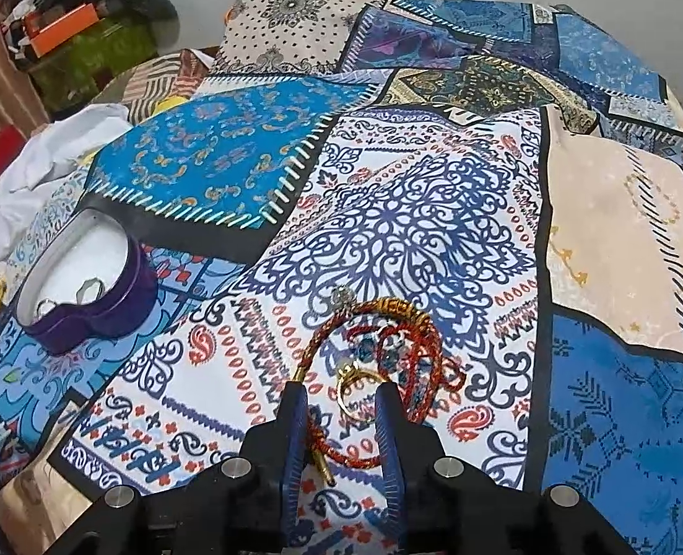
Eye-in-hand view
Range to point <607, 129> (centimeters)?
approx. 32.5 cm
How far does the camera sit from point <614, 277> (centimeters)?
approx. 17.0 cm
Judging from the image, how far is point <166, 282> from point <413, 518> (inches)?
approx. 8.1 in
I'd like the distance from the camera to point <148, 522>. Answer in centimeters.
approx. 5.9 cm
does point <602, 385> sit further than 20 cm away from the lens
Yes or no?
no
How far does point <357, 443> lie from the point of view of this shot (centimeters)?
approx. 11.9 cm
